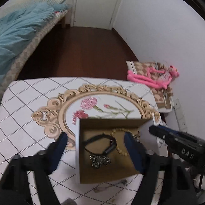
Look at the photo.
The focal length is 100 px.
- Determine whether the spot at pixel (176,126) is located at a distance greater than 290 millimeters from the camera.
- Yep.
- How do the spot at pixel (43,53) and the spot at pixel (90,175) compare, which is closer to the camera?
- The spot at pixel (90,175).
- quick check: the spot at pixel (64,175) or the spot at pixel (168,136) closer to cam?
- The spot at pixel (168,136).
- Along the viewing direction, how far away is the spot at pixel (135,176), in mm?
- Approximately 197 millimeters.
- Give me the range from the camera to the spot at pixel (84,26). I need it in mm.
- Approximately 1626 millimeters.
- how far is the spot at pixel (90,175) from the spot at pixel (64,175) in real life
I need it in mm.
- Approximately 62 millimeters.
